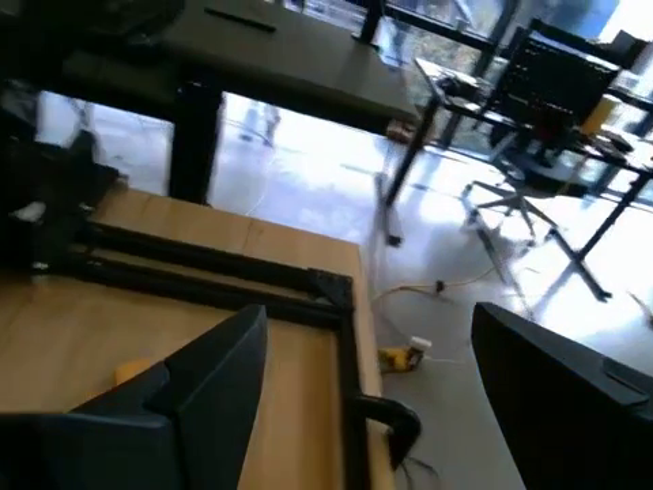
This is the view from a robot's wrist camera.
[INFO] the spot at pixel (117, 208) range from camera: 554 millimeters
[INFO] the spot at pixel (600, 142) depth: 2290 millimeters
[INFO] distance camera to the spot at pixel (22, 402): 344 millimeters
